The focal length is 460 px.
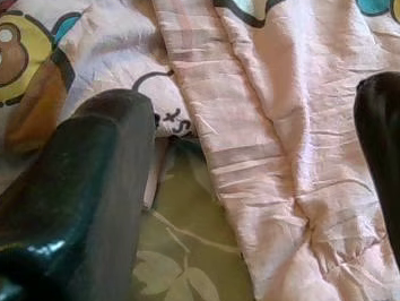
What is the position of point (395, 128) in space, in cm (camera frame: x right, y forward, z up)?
(3.4, 7.5, 0.4)

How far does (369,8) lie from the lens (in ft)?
0.952

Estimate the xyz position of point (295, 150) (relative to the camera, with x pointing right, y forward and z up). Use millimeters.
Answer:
(51, 236, 0)

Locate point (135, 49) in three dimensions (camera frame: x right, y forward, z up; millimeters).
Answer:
(-36, 268, 59)

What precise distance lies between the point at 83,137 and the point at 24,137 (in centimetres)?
20.2

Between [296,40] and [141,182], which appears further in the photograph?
[296,40]

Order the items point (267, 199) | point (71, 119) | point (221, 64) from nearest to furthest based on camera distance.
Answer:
1. point (71, 119)
2. point (267, 199)
3. point (221, 64)

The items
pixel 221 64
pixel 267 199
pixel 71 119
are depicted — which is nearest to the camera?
pixel 71 119

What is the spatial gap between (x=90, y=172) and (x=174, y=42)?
219mm

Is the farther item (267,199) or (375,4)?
(375,4)

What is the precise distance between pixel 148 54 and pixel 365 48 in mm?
132

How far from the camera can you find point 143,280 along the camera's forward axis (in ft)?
0.833

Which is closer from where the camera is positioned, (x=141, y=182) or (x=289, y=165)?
(x=141, y=182)

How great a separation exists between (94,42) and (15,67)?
0.141ft

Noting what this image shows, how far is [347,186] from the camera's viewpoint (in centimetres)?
22.3

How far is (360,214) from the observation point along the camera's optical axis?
0.705ft

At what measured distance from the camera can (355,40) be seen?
275 millimetres

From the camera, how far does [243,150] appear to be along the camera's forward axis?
0.240 meters

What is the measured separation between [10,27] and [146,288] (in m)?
0.159

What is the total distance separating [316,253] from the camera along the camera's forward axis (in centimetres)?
20.9

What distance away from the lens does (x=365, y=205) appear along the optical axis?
0.218 meters

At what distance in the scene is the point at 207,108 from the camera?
0.252 m
